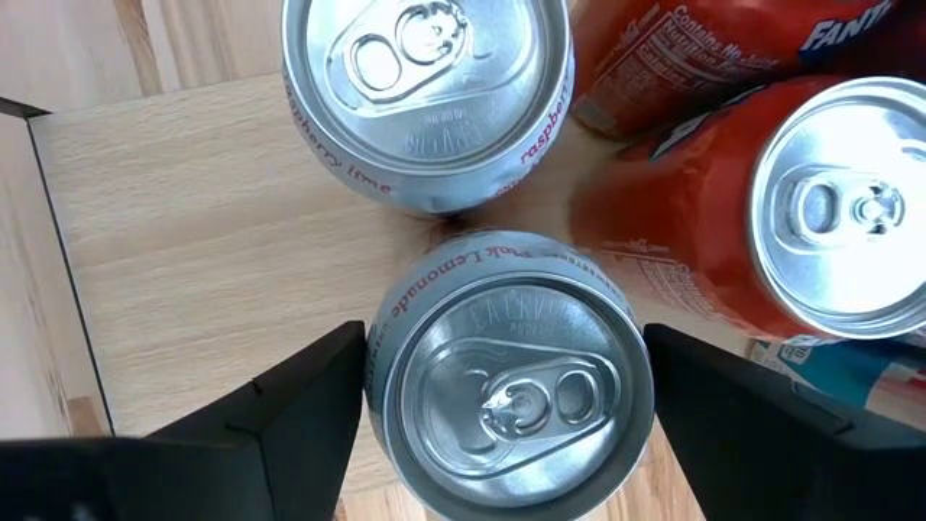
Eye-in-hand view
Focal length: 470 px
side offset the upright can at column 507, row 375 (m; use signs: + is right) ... -0.004
